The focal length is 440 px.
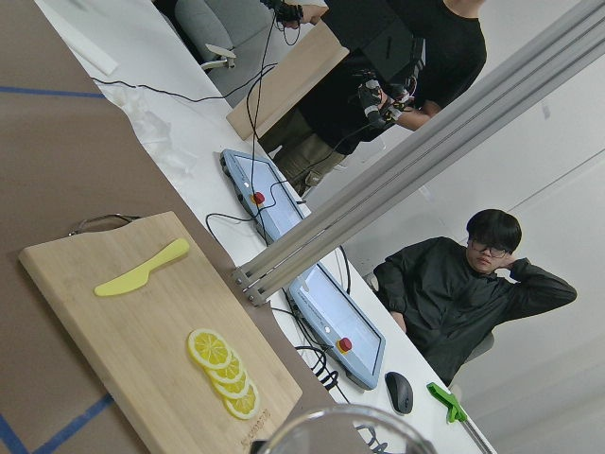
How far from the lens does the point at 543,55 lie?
1.614ft

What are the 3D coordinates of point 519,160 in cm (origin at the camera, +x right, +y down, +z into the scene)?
(111.9, -33.8, 226.6)

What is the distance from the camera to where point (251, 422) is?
0.52 meters

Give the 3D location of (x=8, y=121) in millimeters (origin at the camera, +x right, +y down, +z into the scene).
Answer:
(-365, -129, 539)

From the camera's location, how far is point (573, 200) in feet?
7.28

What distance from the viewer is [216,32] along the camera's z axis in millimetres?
2221

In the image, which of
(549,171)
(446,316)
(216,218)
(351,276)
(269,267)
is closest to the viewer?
(269,267)

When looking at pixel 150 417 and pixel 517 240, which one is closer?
pixel 150 417

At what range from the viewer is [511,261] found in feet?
5.95

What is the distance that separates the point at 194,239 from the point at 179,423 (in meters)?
0.29

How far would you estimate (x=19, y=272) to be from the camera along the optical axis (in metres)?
0.43

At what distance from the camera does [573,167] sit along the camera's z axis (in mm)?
2188

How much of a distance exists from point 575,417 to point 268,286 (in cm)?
218.3

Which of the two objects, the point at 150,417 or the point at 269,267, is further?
the point at 269,267

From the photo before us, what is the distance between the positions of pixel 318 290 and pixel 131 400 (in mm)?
656

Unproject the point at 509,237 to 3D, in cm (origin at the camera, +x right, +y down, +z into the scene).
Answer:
(81.7, 4.9, 173.8)

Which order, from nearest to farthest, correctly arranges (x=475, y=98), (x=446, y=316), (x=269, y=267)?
1. (x=475, y=98)
2. (x=269, y=267)
3. (x=446, y=316)

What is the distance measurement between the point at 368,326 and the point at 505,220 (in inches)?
36.87

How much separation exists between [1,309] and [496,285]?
5.835ft

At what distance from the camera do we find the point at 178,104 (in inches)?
44.86

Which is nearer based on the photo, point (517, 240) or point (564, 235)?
point (517, 240)

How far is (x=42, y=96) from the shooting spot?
2.004 feet

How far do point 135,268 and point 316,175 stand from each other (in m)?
1.26
